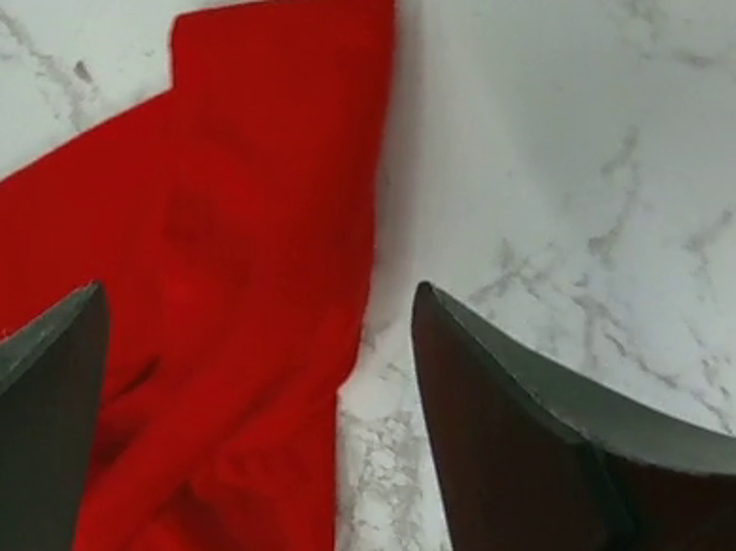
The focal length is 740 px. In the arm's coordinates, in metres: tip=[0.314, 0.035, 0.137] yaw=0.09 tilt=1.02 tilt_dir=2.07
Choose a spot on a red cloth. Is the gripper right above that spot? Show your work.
Red cloth: pixel (216, 204)
Where the gripper would land: (461, 268)
Offset right in the image ~ -0.090 m
Offset up in the image ~ 0.024 m
Image right, in the arm's axes = (cos(yaw), sin(yaw)) = (cos(0.09), sin(0.09)) = (0.996, 0.090)
Image up, in the arm's axes = (-sin(yaw), cos(yaw)) = (-0.090, 0.996)
Move = offset right * image right + offset up * image up = -0.090 * (0.996, 0.090) + 0.024 * (-0.090, 0.996) = (-0.092, 0.016) m
Target = tip + move = (0.314, 0.035) + (-0.092, 0.016) = (0.222, 0.051) m
Distance to move = sqrt((-0.092)**2 + 0.016**2) = 0.093 m
Lined up (within 0.02 m)? 0.093 >= 0.02, so no
